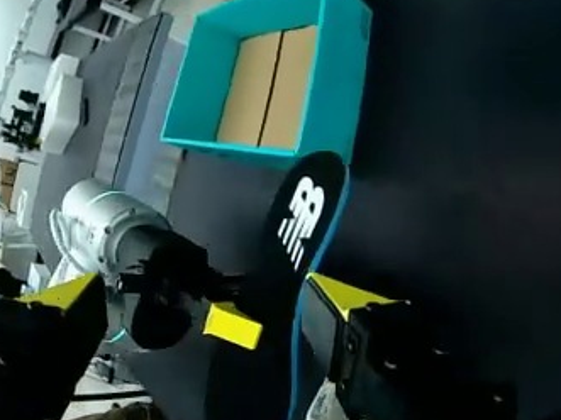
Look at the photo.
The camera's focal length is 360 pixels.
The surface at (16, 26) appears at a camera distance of 118.2 in.
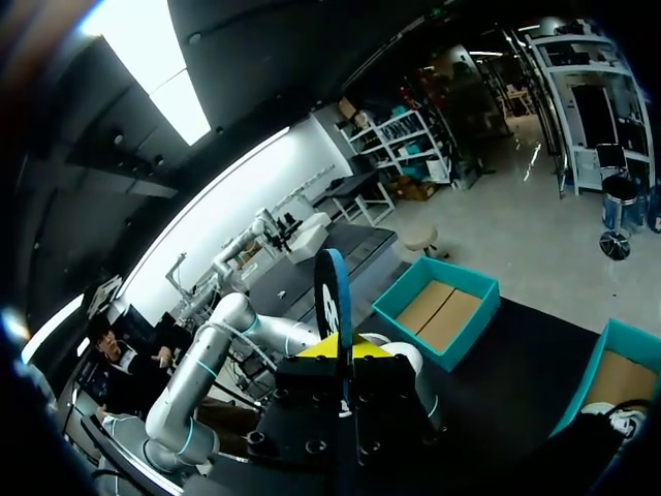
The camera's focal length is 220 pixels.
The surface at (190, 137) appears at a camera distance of 60.0 in.
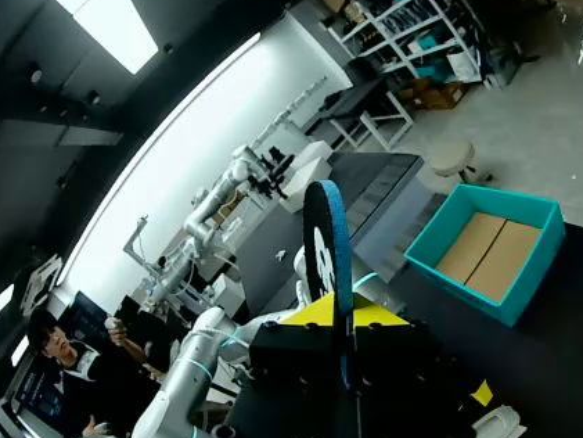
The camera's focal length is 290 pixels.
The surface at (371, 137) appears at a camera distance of 162.0 in.
